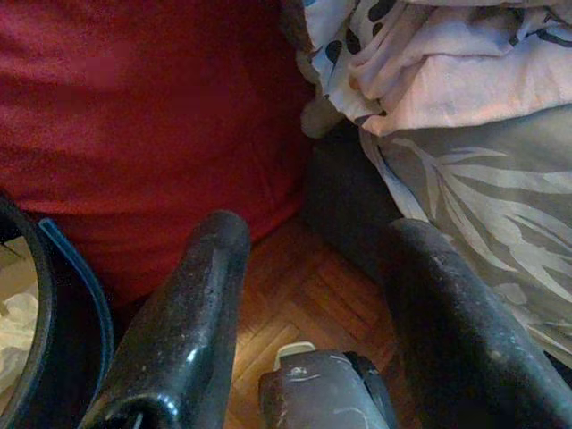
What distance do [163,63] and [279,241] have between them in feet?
1.222

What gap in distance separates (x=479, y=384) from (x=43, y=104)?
0.314 m

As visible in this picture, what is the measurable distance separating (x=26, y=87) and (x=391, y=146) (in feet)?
1.006

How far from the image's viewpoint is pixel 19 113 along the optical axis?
0.857 ft

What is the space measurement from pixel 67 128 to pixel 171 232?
197 mm

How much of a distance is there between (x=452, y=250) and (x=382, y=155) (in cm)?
31.7

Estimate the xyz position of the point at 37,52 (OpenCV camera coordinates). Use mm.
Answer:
(-162, -108, 237)

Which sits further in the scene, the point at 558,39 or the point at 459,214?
the point at 459,214

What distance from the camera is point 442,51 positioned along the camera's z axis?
0.223 m

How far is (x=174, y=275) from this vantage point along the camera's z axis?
7.0 centimetres

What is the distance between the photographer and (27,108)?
0.262 m

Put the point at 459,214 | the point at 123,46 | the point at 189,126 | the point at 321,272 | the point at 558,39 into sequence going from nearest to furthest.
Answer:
the point at 558,39, the point at 123,46, the point at 459,214, the point at 189,126, the point at 321,272

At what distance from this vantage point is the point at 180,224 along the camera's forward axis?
1.512 ft

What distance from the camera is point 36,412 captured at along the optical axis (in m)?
0.269

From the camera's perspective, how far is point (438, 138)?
29.7 cm

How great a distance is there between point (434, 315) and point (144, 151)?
1.095 ft

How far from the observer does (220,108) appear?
380 millimetres

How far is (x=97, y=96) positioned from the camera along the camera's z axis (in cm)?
28.6

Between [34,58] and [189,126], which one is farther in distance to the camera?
[189,126]

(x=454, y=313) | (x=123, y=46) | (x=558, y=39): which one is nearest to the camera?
(x=454, y=313)

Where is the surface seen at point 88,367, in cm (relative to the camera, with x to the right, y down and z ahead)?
(-18.4, 14.3, 33.7)

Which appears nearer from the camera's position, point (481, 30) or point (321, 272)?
point (481, 30)

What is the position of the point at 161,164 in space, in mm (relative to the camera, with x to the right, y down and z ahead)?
(-127, -53, 371)
